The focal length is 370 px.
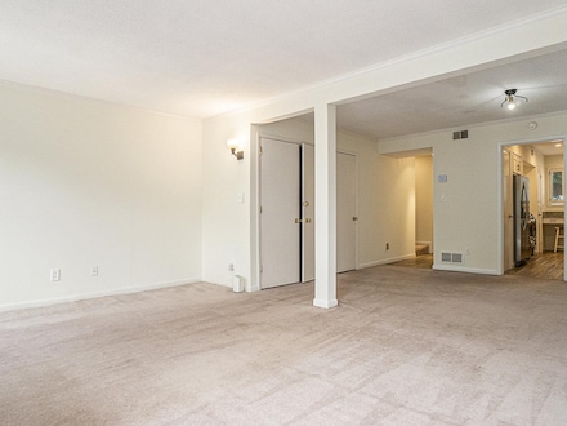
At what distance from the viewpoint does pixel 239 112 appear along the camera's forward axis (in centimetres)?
537

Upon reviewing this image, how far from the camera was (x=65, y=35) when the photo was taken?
10.3 ft

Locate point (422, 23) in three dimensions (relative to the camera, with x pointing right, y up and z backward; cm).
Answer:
(110, 150, -287)

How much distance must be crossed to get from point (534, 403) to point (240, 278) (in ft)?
12.3

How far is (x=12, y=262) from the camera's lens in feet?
14.2

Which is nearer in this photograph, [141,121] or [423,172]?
[141,121]

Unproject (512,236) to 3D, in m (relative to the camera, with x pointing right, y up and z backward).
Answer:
(4.31, -0.45, -6.72)

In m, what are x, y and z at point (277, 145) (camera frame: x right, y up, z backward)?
(-0.07, 1.02, -5.55)

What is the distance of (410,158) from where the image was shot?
340 inches

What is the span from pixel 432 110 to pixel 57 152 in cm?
511

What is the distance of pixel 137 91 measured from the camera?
4552 millimetres

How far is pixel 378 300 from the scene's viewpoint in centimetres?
455

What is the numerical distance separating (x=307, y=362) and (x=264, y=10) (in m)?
2.59

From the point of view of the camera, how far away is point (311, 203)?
6016 millimetres

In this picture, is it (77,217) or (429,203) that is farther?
(429,203)

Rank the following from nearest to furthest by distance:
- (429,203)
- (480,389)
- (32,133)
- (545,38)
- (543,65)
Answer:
1. (480,389)
2. (545,38)
3. (543,65)
4. (32,133)
5. (429,203)

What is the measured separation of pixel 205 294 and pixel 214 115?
2.71 m

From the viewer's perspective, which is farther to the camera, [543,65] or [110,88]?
[110,88]

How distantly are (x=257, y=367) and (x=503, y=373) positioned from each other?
1.68m

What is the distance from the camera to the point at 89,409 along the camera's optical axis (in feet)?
6.96

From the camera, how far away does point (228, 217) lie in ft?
18.3

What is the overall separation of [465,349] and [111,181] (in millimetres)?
4591

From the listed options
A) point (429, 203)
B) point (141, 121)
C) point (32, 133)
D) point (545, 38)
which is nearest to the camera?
point (545, 38)
